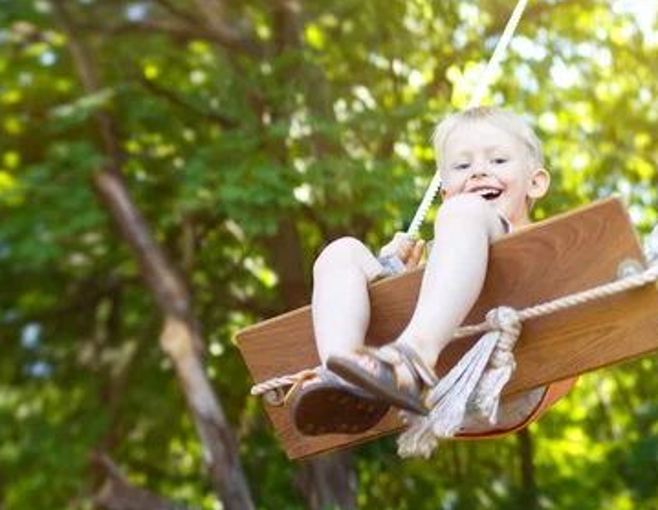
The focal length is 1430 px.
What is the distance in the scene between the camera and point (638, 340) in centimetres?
301

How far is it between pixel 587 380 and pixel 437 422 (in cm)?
844

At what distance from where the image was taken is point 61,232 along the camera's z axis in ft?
26.3

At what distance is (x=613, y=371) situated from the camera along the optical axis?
10.5m

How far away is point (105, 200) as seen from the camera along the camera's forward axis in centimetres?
839

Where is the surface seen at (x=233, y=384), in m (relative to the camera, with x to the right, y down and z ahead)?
(-0.64, 0.86, 9.53)

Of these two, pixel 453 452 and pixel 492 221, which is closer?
pixel 492 221

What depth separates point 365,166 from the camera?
7481mm

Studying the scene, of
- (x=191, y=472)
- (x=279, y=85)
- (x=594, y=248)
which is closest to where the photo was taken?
(x=594, y=248)

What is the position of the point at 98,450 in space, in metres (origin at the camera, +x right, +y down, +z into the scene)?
(-1.34, 1.14, 8.33)

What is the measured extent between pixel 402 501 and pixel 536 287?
7.30 m

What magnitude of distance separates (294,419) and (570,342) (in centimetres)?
63

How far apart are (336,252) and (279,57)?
5115mm

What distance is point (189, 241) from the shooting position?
8.67 metres

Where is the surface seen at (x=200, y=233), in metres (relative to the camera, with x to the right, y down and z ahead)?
(-0.81, -0.13, 9.12)

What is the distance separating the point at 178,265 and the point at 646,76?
10.7 feet

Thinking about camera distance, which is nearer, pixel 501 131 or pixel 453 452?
pixel 501 131

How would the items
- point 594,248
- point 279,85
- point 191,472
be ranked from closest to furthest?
point 594,248 → point 279,85 → point 191,472

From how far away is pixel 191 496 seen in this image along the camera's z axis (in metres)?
10.0

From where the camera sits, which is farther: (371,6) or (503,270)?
(371,6)

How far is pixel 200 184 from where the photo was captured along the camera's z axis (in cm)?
770

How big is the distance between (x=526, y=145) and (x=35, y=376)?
24.5ft

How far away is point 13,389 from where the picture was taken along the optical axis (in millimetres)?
10492
